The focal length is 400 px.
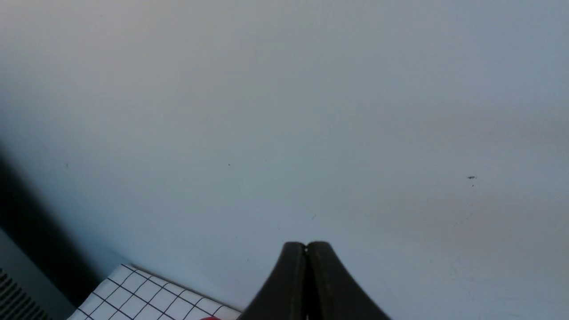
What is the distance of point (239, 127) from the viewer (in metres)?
0.41

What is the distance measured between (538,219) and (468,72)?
0.13 metres

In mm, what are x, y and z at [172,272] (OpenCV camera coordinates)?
(-235, 206, 791)

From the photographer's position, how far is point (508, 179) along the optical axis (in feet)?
0.98

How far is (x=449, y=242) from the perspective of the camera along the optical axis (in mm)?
367

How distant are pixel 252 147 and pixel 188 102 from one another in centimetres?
8.4

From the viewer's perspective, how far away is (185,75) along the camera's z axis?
0.40 meters

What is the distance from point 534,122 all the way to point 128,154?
495mm

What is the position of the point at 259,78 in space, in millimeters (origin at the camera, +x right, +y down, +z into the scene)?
(-30, -79, 355)

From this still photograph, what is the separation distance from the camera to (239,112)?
0.40 m

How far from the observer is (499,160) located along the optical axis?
293 millimetres

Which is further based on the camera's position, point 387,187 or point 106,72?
point 106,72

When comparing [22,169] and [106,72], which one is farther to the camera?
[22,169]

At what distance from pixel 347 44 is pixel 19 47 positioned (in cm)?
47.6

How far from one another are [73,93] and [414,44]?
46.1 cm

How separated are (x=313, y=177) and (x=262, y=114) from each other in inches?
3.16

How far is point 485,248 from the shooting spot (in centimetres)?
35.1

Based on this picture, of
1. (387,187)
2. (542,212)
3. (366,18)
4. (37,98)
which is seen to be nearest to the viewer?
(366,18)

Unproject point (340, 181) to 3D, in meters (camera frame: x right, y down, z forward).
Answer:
(0.045, 0.013, 0.386)

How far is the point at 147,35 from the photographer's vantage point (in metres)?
0.39

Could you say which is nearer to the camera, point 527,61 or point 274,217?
point 527,61

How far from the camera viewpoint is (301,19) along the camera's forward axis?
29.9 centimetres

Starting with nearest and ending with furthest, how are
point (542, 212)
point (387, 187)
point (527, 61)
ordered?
point (527, 61) < point (542, 212) < point (387, 187)
